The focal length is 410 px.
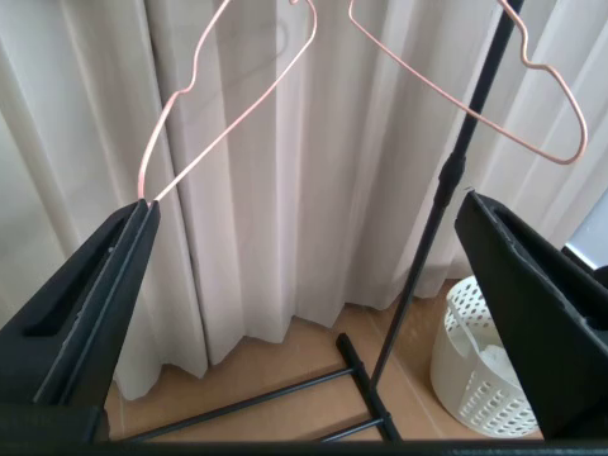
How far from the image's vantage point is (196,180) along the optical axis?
2.647 feet

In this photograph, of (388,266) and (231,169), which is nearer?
(231,169)

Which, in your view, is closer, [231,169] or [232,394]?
[231,169]

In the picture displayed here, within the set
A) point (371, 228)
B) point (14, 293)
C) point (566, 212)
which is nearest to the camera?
point (14, 293)

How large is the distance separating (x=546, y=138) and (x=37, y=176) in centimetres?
122.3

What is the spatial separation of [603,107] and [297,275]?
0.950 metres

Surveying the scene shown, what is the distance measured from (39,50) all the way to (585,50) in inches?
43.62

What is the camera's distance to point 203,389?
4.053ft

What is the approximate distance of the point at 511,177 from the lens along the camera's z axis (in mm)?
1235

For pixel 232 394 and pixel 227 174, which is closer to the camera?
pixel 227 174

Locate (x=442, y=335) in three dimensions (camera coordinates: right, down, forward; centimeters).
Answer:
(36.5, 28.4, 112.2)

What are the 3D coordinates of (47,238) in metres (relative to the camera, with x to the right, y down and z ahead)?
(-0.512, 0.021, 0.791)

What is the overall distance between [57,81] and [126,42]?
0.422 feet

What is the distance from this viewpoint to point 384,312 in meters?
1.496

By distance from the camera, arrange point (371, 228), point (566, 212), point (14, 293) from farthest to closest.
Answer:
point (566, 212) → point (371, 228) → point (14, 293)

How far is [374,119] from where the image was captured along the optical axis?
86.5 centimetres

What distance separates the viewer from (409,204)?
1.134 meters

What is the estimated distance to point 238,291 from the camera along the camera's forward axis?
3.783 feet

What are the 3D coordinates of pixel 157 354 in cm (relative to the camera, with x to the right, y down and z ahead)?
(-43.0, 37.0, 118.7)

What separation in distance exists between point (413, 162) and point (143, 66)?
67.6 cm

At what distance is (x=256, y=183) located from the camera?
2.925 ft

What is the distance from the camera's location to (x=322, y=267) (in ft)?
3.923

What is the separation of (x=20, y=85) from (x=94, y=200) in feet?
0.838
